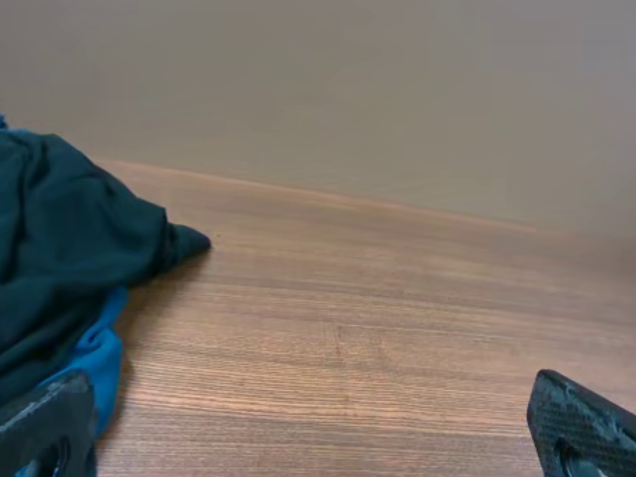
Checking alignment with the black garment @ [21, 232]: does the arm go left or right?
Left

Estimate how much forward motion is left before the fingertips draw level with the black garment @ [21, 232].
19.3 cm

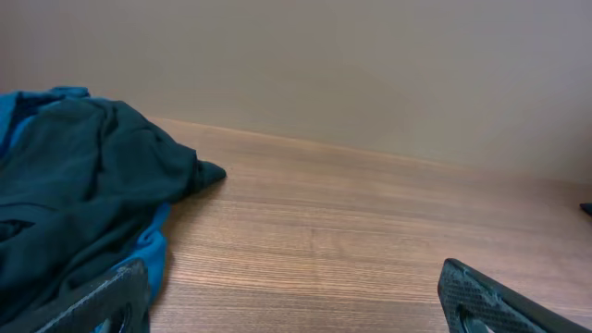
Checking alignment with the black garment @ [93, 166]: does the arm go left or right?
Left

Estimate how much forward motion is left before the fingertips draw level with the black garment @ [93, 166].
18.5 cm

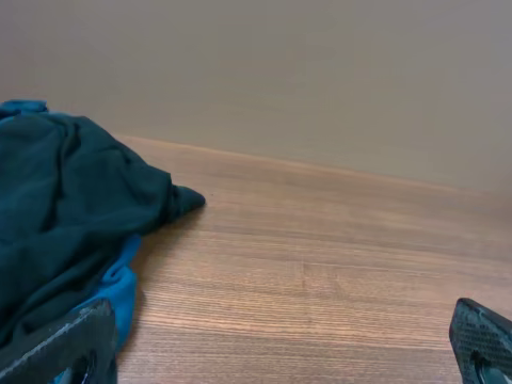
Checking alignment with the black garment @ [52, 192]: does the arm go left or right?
Left

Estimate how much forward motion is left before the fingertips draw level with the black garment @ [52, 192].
18.5 cm

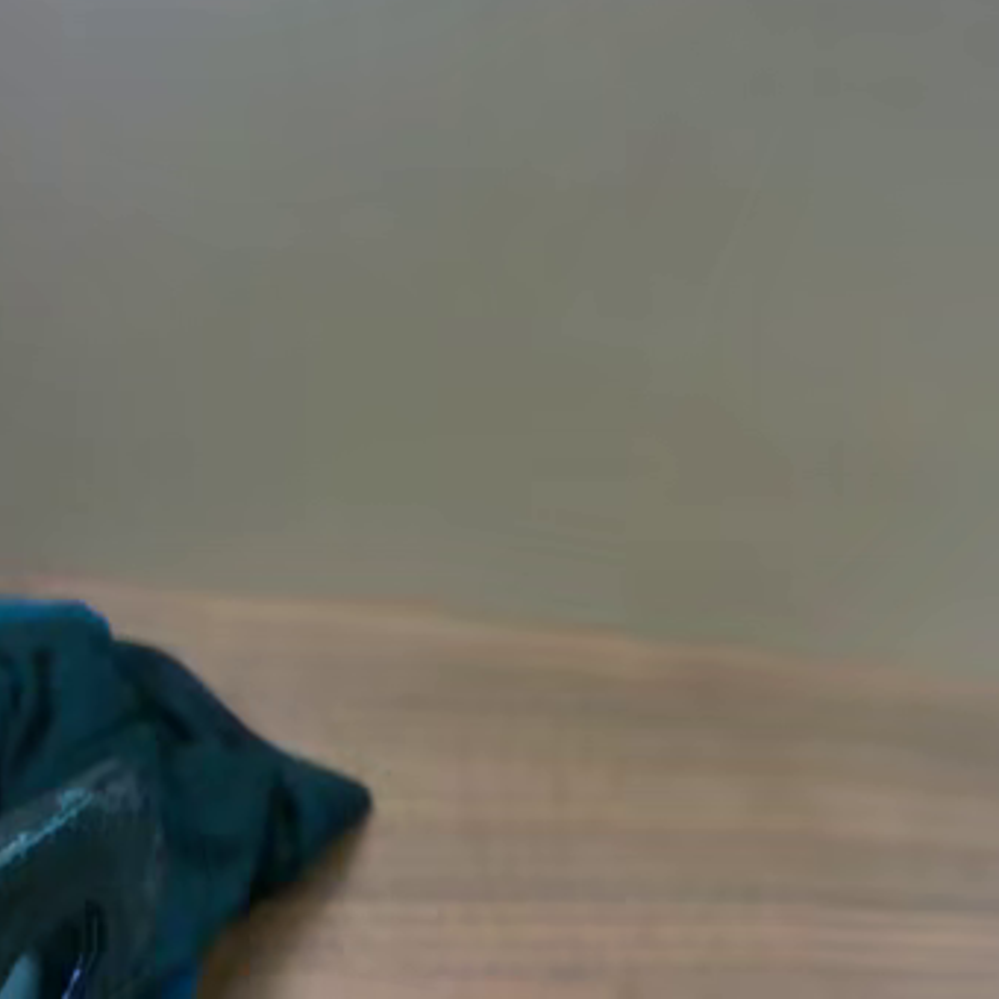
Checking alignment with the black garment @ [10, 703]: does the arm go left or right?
Left

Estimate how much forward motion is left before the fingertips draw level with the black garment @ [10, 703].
22.2 cm

